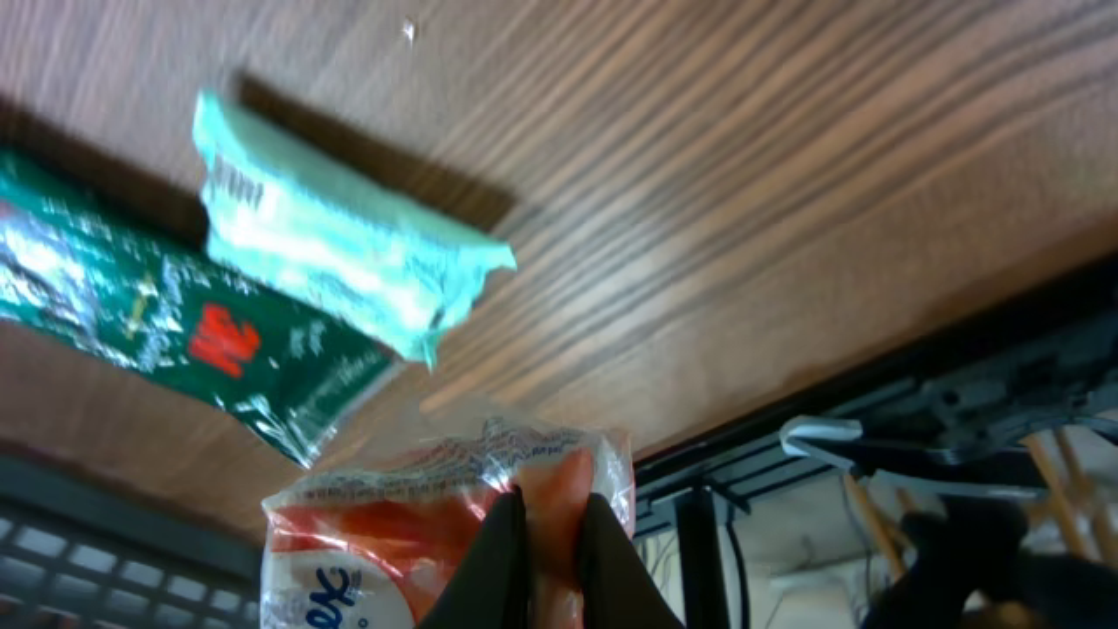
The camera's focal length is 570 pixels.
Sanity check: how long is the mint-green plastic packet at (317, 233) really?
I'd put the mint-green plastic packet at (317, 233) at 11.3 cm.
